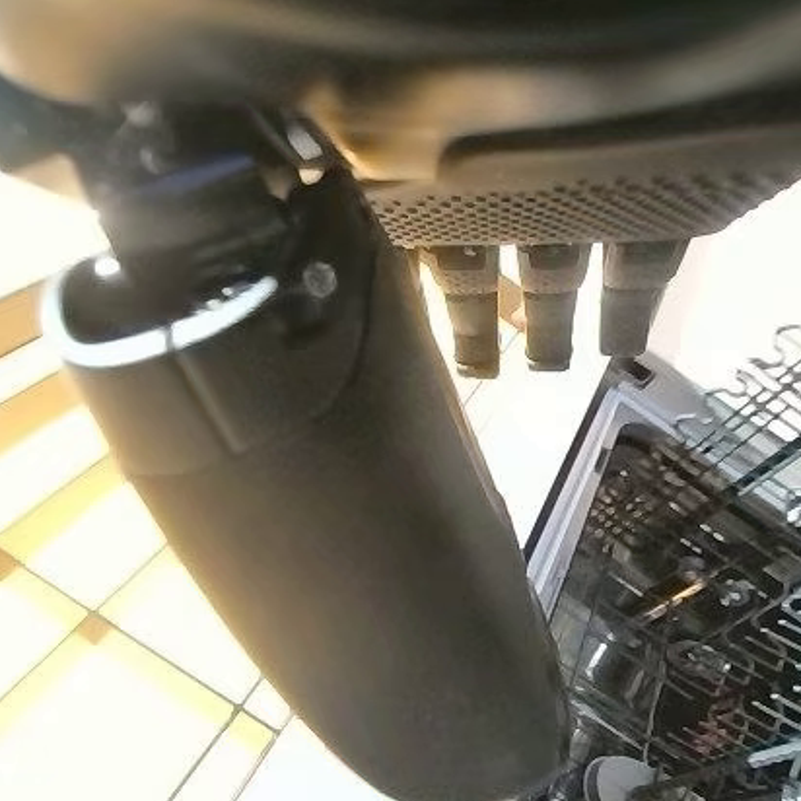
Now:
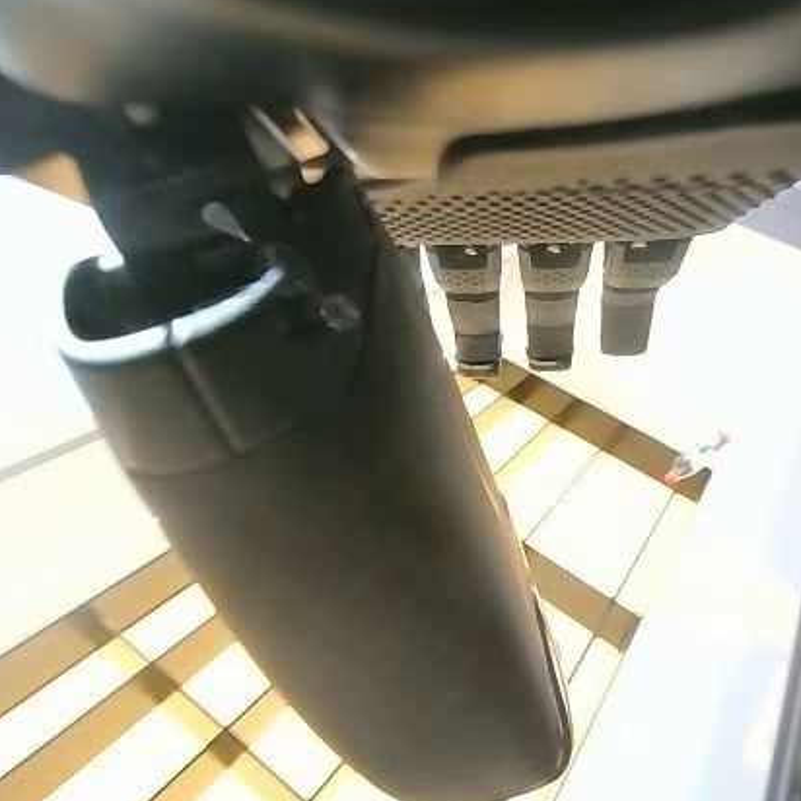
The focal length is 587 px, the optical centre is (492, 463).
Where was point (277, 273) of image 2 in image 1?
moved
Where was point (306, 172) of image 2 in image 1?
on the gripper
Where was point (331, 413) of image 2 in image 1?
on the gripper
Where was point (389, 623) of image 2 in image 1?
on the gripper
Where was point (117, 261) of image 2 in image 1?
on the gripper
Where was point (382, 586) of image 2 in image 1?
on the gripper
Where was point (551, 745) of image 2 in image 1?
on the gripper
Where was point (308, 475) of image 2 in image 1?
on the gripper
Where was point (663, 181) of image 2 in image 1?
on the gripper
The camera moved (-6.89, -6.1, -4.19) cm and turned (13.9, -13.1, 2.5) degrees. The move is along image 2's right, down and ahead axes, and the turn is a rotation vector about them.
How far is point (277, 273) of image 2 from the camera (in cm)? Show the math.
Match in image 1: it moved, so can't triangulate
Estimated depth ≈ 5.0 cm
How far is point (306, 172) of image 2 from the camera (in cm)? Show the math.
Match in image 1: it moves with the camera, so can't triangulate
Estimated depth ≈ 5.1 cm
